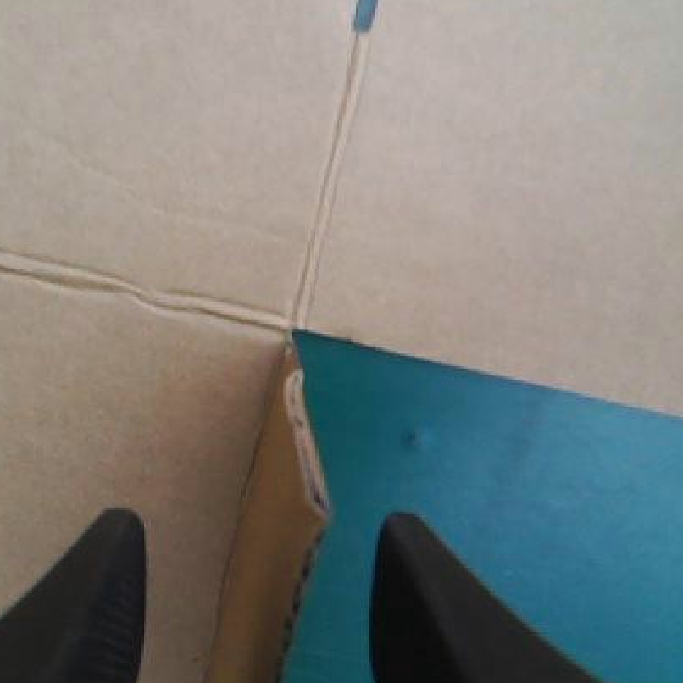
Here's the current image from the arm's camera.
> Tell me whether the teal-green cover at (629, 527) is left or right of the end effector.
right
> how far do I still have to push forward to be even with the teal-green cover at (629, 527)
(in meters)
0.05
